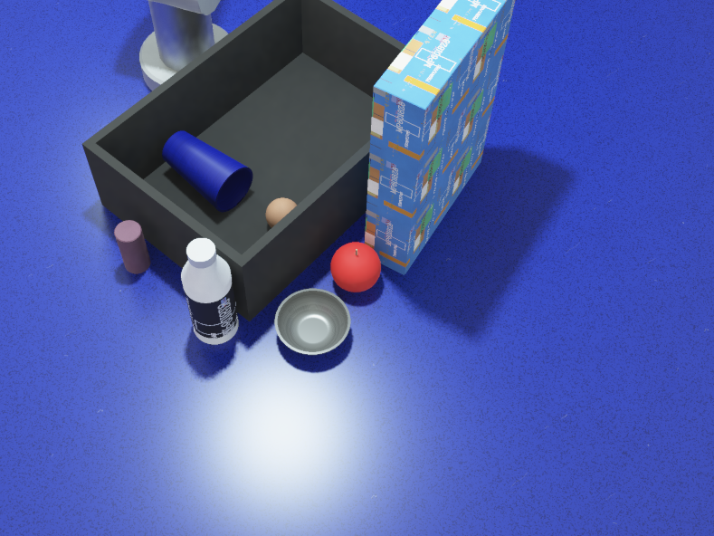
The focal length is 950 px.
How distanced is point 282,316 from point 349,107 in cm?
35.0

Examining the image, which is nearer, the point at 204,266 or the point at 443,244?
the point at 204,266

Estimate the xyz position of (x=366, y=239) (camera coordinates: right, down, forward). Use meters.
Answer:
(0.011, -0.035, 1.157)

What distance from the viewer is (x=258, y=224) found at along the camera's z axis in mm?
1205

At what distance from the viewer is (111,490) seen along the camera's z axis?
40.04 inches

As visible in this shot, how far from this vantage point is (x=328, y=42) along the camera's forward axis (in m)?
1.31

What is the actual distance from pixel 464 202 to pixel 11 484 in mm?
637

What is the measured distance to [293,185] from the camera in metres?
1.24

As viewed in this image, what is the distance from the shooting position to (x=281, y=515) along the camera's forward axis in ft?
3.30

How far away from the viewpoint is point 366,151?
112.3 centimetres

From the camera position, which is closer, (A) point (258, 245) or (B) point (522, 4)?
(A) point (258, 245)

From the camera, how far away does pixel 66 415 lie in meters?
1.06

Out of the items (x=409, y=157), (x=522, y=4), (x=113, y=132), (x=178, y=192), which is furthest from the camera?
(x=522, y=4)

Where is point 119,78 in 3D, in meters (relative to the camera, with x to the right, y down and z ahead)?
(-0.334, -0.266, 1.337)

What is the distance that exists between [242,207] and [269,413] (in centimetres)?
28.6

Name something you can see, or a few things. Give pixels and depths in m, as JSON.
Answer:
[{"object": "cylinder", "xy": [132, 246], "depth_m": 1.115}, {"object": "box", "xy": [432, 123], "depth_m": 0.964}, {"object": "cup", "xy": [208, 170], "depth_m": 1.173}, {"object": "bowl", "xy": [312, 321], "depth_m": 1.130}]

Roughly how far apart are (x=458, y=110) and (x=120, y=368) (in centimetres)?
48.0

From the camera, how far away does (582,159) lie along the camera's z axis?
128.0 cm
